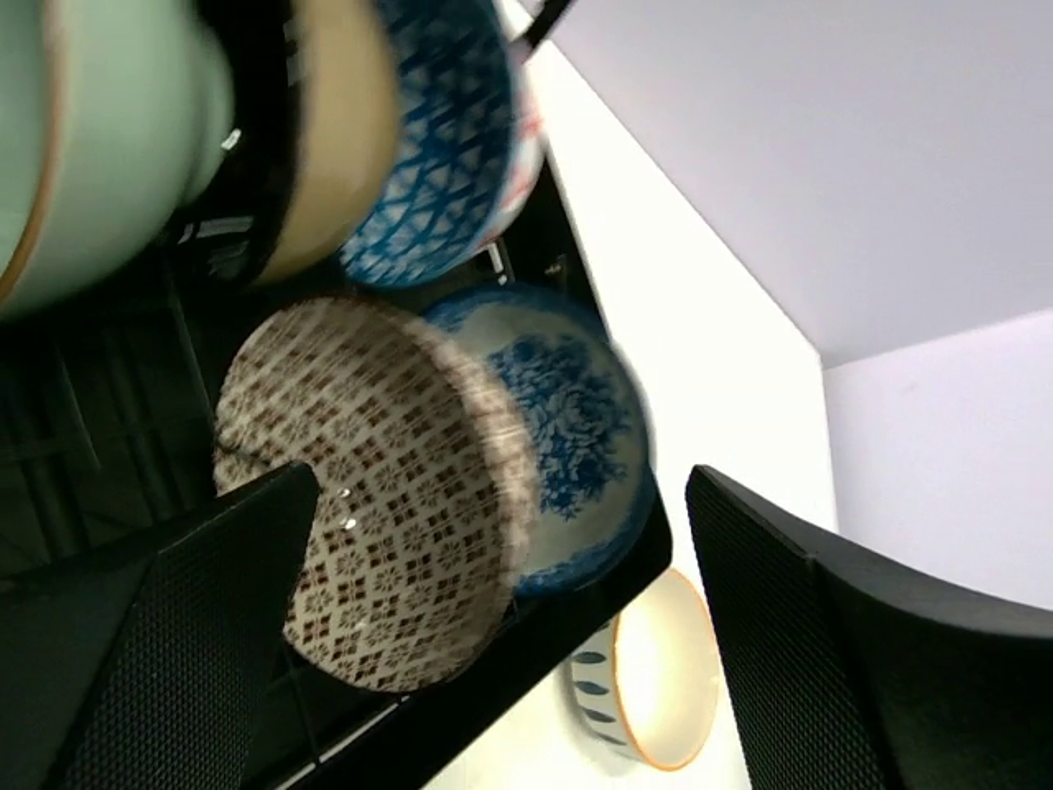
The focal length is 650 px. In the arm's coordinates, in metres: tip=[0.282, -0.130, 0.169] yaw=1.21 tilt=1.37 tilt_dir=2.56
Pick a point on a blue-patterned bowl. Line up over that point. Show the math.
Blue-patterned bowl: pixel (553, 357)
Where the gripper would land: (434, 490)
Gap right in the picture ≈ 0.072 m
Gap up in the picture ≈ 0.071 m
Picture right, in the arm's axes = (cos(yaw), sin(yaw)) = (cos(1.21), sin(1.21)) = (0.353, 0.936)
Picture up, in the arm's axes = (-sin(yaw), cos(yaw)) = (-0.936, 0.353)
Move = gap right * picture right + gap up * picture up = 0.072 * (0.353, 0.936) + 0.071 * (-0.936, 0.353) = (-0.041, 0.092) m
Target = tip + move = (0.282, -0.130) + (-0.041, 0.092) = (0.241, -0.038) m
Length of the move = sqrt((-0.041)^2 + 0.092^2) = 0.101 m
Lined up before the move (within 0.02 m)? 0.101 >= 0.02, so no
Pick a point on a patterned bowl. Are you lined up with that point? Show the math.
Patterned bowl: pixel (412, 436)
Where the gripper would land: (434, 490)
Gap right in the picture ≈ -0.005 m
Gap up in the picture ≈ 0.014 m
Picture right, in the arm's axes = (cos(yaw), sin(yaw)) = (cos(1.21), sin(1.21)) = (0.353, 0.936)
Picture up, in the arm's axes = (-sin(yaw), cos(yaw)) = (-0.936, 0.353)
Move = gap right * picture right + gap up * picture up = -0.005 * (0.353, 0.936) + 0.014 * (-0.936, 0.353) = (-0.015, 0.000) m
Target = tip + move = (0.282, -0.130) + (-0.015, 0.000) = (0.267, -0.130) m
Length of the move = sqrt((-0.015)^2 + 0.000^2) = 0.015 m
Lined up (within 0.02 m)? 0.015 < 0.02, so yes
